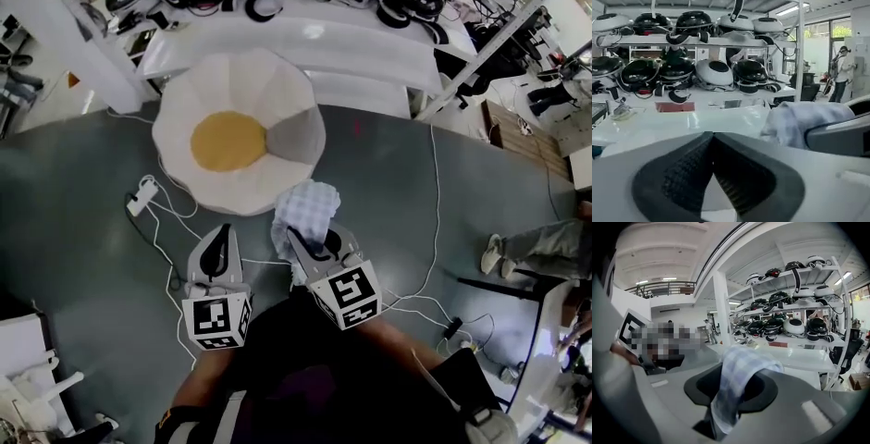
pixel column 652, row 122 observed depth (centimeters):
133
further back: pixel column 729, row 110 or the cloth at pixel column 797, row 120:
pixel column 729, row 110
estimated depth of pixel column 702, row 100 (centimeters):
102
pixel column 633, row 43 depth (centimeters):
72
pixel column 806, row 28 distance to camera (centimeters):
415
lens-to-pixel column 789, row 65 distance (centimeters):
524
